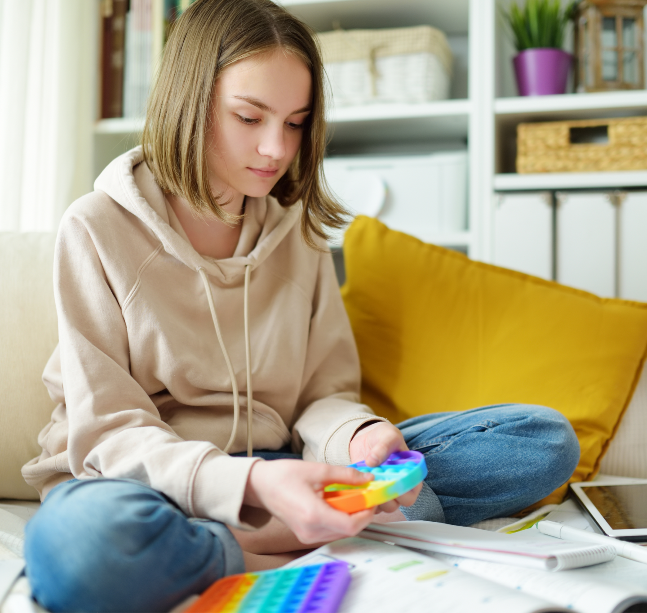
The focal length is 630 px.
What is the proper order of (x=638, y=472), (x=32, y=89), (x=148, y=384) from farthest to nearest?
(x=32, y=89) → (x=638, y=472) → (x=148, y=384)

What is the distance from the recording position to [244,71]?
0.81 metres

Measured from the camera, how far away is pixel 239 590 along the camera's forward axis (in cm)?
52

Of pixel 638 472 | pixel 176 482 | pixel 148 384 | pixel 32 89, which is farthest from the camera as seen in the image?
pixel 32 89

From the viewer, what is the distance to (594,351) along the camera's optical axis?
1.01 m

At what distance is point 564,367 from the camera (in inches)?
39.7

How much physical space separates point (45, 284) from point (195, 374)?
31 cm

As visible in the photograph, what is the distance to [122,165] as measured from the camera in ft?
2.75

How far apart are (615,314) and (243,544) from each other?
2.29 feet

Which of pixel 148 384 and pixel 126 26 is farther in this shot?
pixel 126 26

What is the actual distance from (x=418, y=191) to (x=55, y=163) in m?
0.80

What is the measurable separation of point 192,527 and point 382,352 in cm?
59

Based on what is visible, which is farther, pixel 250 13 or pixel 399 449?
pixel 250 13

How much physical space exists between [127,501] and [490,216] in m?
1.06

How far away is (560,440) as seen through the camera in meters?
0.80

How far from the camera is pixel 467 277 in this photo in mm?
1103

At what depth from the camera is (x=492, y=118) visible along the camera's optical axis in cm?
138

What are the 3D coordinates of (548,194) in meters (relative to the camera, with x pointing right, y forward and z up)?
(0.48, 1.34, 0.24)

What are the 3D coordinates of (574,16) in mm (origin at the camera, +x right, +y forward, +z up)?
(559, 1404, 646)

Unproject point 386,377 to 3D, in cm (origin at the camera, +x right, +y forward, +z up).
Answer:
(11, 109, -12)

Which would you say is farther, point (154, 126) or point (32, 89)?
point (32, 89)

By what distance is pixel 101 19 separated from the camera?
1534mm

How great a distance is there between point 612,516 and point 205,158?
0.69 m
